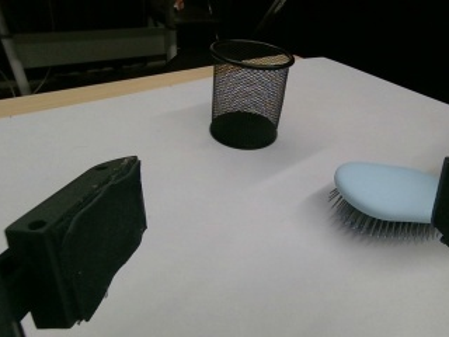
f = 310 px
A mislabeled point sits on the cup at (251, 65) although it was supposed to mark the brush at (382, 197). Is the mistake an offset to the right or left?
Left.
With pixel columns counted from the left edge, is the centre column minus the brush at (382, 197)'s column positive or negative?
Negative.
